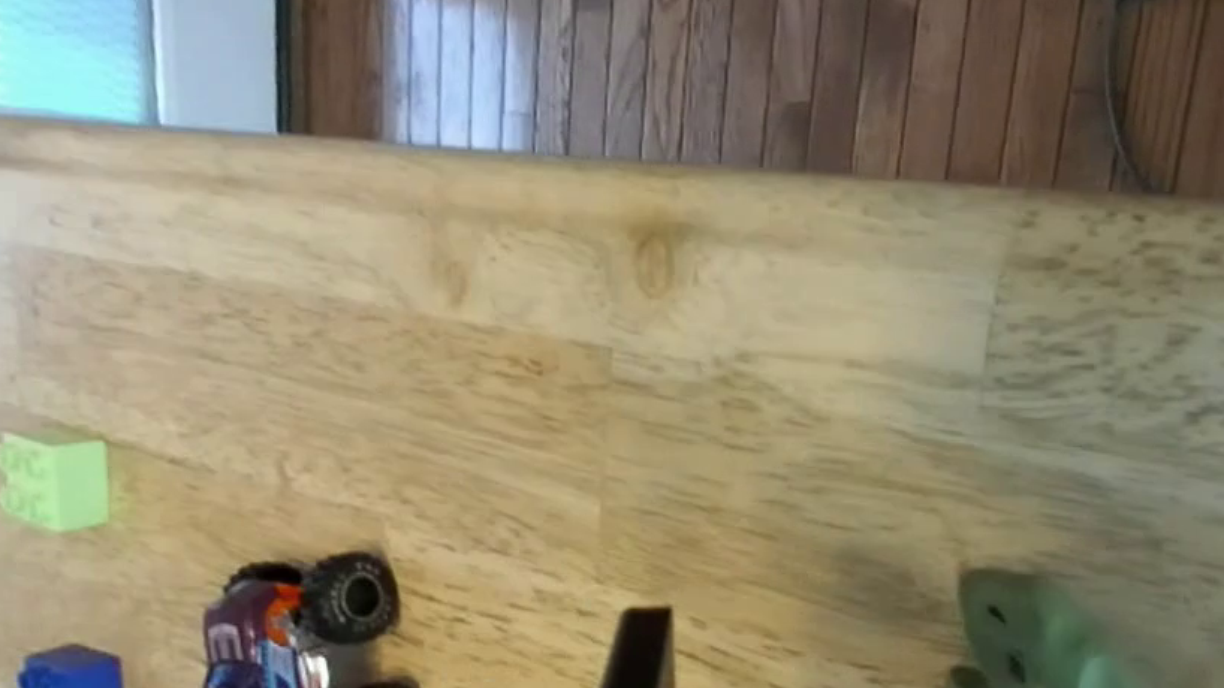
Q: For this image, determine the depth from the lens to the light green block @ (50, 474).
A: The camera sees the light green block @ (50, 474) at a depth of 39.2 centimeters.
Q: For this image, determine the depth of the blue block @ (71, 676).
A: The camera sees the blue block @ (71, 676) at a depth of 41.2 centimeters.
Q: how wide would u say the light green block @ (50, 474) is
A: The light green block @ (50, 474) has a width of 3.7 centimeters.
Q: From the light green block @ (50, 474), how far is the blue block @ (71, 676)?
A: The distance separating the light green block @ (50, 474) and the blue block @ (71, 676) is roughly 7.8 centimeters.
